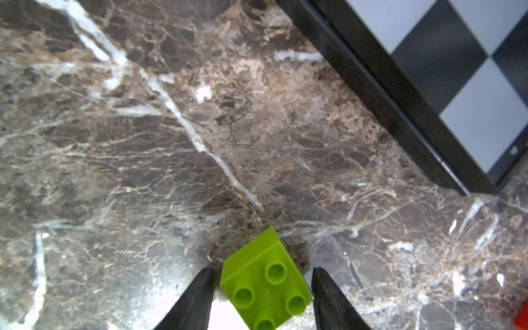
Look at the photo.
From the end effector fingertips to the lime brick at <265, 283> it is 13 millimeters.
